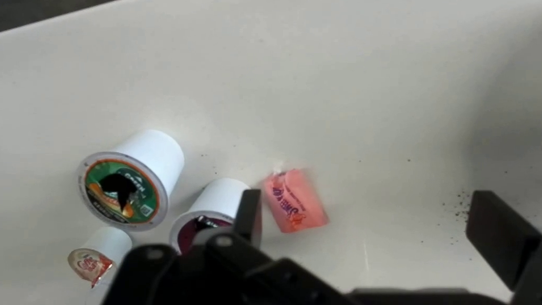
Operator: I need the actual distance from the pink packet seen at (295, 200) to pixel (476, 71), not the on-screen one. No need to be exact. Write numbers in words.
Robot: twelve centimetres
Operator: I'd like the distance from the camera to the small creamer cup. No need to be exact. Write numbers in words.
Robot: twenty-six centimetres
